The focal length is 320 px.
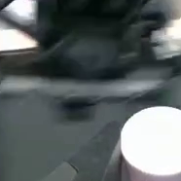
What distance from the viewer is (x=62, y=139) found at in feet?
1.621

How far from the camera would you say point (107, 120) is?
20.15 inches

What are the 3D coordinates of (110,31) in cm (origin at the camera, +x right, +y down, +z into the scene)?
(1.2, -3.4, 18.2)

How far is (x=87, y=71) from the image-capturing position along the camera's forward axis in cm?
18.6

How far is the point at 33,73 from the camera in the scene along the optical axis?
0.606ft

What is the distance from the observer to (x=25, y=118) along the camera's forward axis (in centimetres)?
54.1

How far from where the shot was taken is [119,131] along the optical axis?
0.313ft

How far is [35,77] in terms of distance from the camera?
0.184 meters

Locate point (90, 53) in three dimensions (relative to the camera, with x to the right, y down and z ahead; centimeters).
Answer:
(0.0, -2.1, 18.1)

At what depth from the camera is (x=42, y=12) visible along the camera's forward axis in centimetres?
19.0

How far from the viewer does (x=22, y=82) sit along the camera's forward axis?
183mm

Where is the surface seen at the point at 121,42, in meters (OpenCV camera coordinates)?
(0.018, -0.028, 0.182)
